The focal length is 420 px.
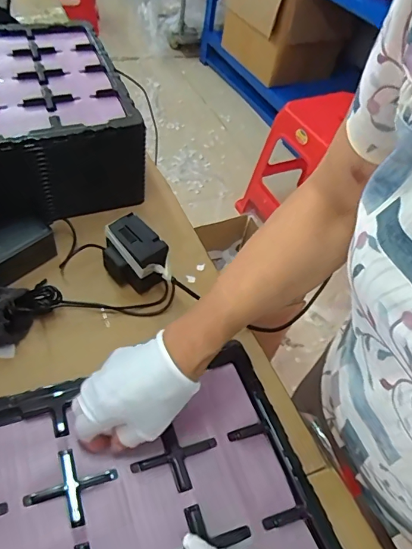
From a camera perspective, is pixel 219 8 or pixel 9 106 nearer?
pixel 9 106

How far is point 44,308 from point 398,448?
38.1 centimetres

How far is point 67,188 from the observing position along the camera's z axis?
55.1 centimetres

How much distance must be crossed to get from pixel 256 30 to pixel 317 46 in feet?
0.908

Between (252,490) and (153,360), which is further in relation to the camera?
(252,490)

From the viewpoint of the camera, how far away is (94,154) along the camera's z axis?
54.0 centimetres

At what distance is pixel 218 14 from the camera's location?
2.268 meters

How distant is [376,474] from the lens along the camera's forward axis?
1.180 ft

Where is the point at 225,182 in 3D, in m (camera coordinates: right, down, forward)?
(0.077, -0.402, 1.843)

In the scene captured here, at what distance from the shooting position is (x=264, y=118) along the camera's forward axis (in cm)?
211.1

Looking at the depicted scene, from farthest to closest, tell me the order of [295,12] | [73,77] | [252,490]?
[295,12], [73,77], [252,490]

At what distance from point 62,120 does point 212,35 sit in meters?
2.120

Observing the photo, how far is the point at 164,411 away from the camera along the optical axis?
14.79 inches

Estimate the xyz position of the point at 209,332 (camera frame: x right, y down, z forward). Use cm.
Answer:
(0.1, 5.2, 38.7)

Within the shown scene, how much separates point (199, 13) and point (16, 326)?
2433 millimetres

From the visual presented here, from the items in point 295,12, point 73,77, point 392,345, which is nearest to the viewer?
point 392,345

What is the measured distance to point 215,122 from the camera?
2.094m

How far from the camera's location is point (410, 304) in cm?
23.7

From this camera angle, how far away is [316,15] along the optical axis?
1.774 meters

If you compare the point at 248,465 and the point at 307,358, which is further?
the point at 307,358

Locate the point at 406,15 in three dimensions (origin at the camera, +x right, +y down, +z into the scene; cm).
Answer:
(11.1, -14.6, 25.1)

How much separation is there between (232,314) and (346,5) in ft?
6.142

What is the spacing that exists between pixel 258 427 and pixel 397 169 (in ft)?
1.000
